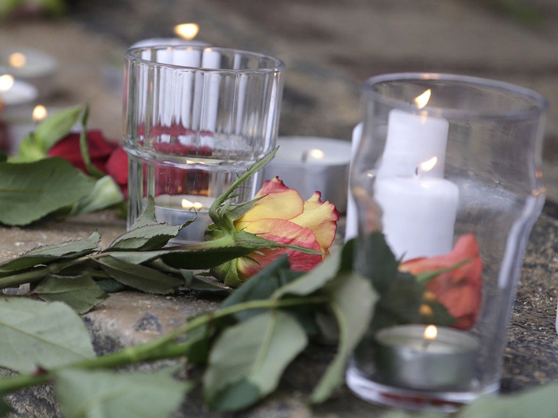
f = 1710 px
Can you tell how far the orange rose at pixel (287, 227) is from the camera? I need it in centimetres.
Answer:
73.1 centimetres
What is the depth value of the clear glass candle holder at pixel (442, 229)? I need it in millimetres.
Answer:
679 millimetres
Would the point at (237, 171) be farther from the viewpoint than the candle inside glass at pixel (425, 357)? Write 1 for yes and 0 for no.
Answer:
1
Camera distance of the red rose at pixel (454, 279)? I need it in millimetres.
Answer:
653 millimetres
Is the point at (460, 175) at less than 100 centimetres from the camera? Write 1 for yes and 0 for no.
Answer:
1
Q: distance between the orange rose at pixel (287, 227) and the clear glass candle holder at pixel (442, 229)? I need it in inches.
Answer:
3.0 inches
